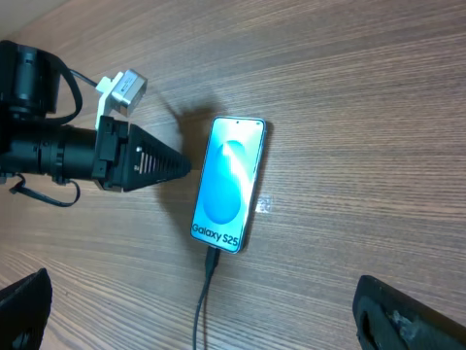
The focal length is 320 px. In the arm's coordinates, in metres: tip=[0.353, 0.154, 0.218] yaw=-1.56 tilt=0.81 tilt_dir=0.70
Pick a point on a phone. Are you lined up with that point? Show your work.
Phone: pixel (235, 147)
Where the gripper would land, going straight down: (343, 248)
Offset right in the picture ~ -0.105 m
Offset up in the picture ~ 0.105 m
Picture right, in the arm's axes = (cos(yaw), sin(yaw)) = (cos(-1.56), sin(-1.56)) = (0.011, -1.000)
Picture up, in the arm's axes = (-sin(yaw), cos(yaw)) = (1.000, 0.011)
Move = offset right * picture right + offset up * picture up = -0.105 * (0.011, -1.000) + 0.105 * (1.000, 0.011) = (0.104, 0.106) m
Target = tip + move = (0.353, 0.154) + (0.104, 0.106) = (0.457, 0.260) m
Distance to move = sqrt(0.104**2 + 0.106**2) = 0.148 m
Lined up (within 0.02 m)? 0.148 >= 0.02, so no
